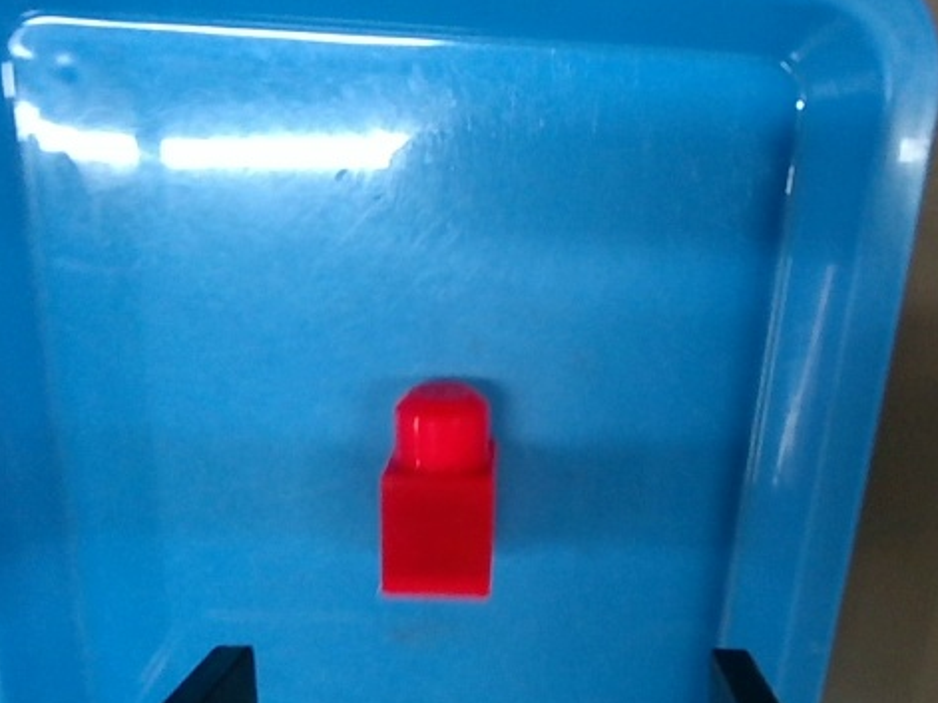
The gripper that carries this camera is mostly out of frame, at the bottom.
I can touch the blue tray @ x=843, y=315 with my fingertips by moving 94 millimetres right, 82 millimetres up and 48 millimetres forward.
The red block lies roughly 62 millimetres from the fingertips.
